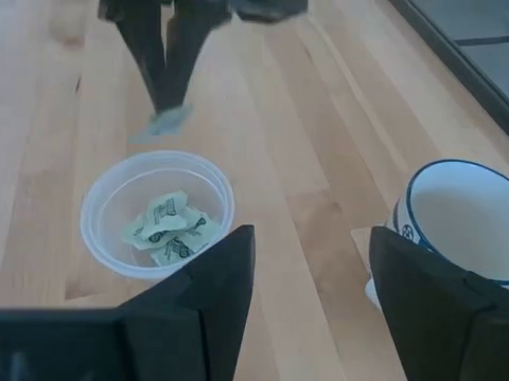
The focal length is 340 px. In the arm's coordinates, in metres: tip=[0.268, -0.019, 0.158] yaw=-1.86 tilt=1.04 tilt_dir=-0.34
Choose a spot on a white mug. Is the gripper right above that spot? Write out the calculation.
White mug: at (473, 229)
Spot straight below the gripper: (277, 366)
Error right in the image: about 0.132 m
Error up in the image: about 0.075 m
Image right, in the arm's axes = (cos(yaw), sin(yaw)) = (cos(-1.86), sin(-1.86)) = (-0.285, -0.958)
Image up, in the arm's axes = (-sin(yaw), cos(yaw)) = (0.958, -0.285)
Move = error right * image right + error up * image up = 0.132 * (-0.285, -0.958) + 0.075 * (0.958, -0.285) = (0.034, -0.148) m
Goal = tip + move = (0.268, -0.019) + (0.034, -0.148) = (0.302, -0.167) m
Distance to move = sqrt(0.034^2 + (-0.148)^2) = 0.152 m
Lined up (within 0.02 m)? 0.152 >= 0.02, so no
